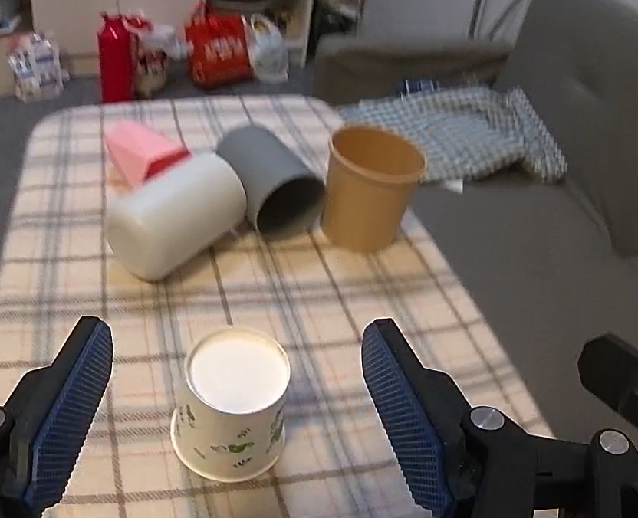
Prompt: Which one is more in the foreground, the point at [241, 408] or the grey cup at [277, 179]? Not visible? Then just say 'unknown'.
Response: the point at [241, 408]

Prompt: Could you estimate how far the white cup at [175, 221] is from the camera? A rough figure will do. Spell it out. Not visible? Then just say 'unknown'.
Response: thirty-three centimetres

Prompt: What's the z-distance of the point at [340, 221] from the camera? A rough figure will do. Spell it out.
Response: forty-one centimetres

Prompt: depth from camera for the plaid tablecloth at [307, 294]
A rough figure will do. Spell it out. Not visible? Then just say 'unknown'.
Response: thirty-eight centimetres

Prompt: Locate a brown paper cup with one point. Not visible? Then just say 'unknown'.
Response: [369, 187]

